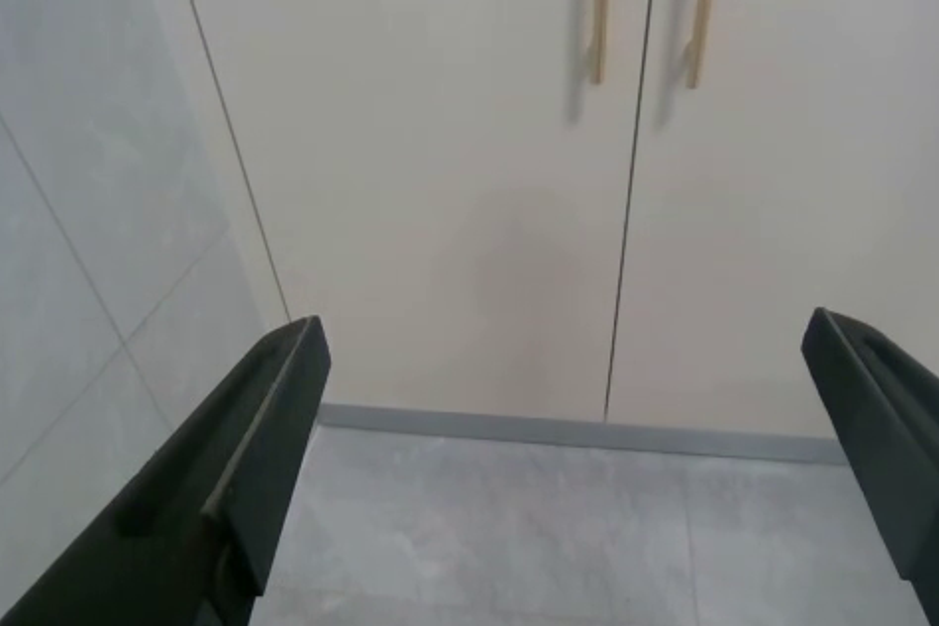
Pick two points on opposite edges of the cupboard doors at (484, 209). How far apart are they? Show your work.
Real size ≈ 40.1 cm
Edge pixels: (262, 209), (625, 209)
Size in the image = 625 - 262 = 363 px
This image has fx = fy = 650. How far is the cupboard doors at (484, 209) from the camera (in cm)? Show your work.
Distance = focal length × real size / size in the image = 650 × 40.1 / 363 = 71.8 cm
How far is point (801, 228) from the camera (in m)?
0.687
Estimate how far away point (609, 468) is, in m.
0.990
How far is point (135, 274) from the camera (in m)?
0.574
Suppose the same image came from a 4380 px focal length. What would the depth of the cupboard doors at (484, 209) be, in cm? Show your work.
Distance = focal length × real size / size in the image = 4380 × 40.1 / 363 = 483.9 cm
